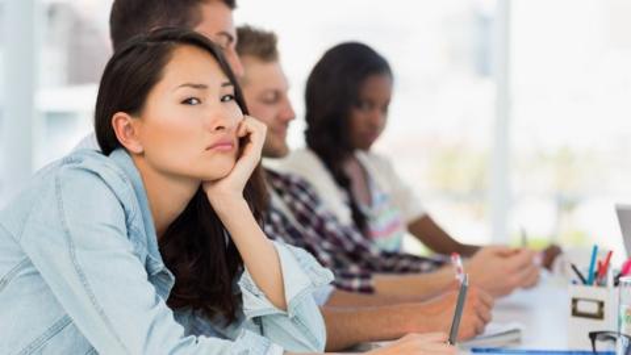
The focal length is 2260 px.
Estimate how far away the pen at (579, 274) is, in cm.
367.9
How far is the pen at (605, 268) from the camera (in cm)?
365.6
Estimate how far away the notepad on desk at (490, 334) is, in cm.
367.3
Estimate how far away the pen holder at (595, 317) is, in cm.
358.8
